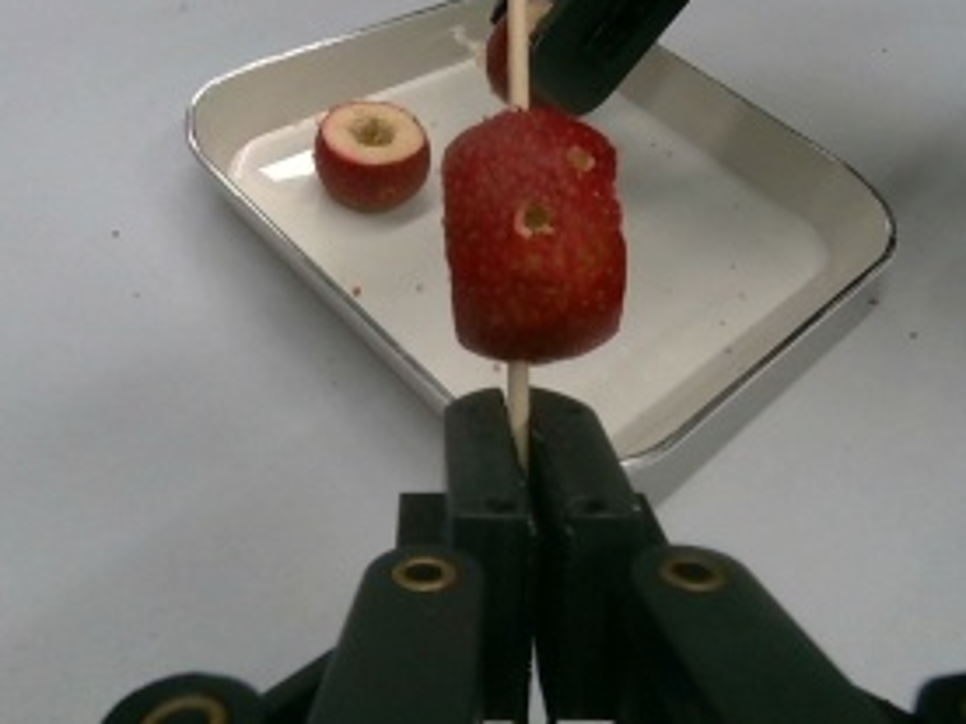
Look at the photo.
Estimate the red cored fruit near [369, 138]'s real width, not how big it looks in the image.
2.8 centimetres

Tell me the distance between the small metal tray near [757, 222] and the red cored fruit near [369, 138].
11.5 centimetres

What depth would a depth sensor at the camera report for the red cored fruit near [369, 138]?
19.8 centimetres

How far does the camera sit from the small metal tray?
22.1 centimetres

